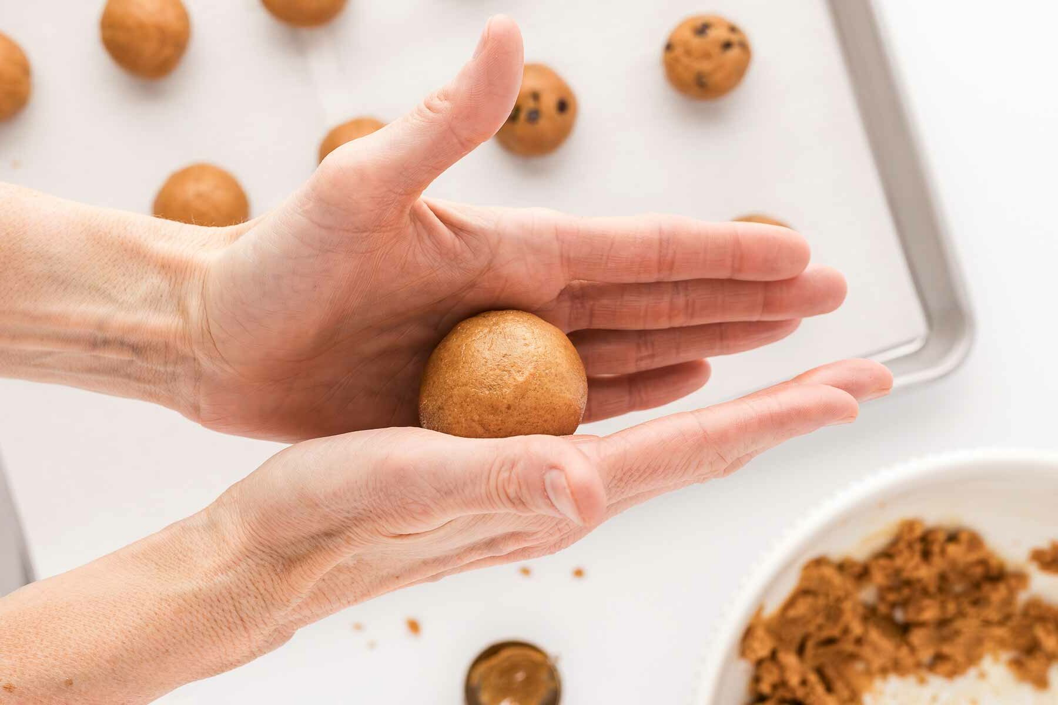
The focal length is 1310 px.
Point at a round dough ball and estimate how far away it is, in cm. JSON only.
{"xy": [504, 378], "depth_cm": 35.0}
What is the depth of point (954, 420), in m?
0.483
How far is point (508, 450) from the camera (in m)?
0.306
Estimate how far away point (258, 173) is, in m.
0.488
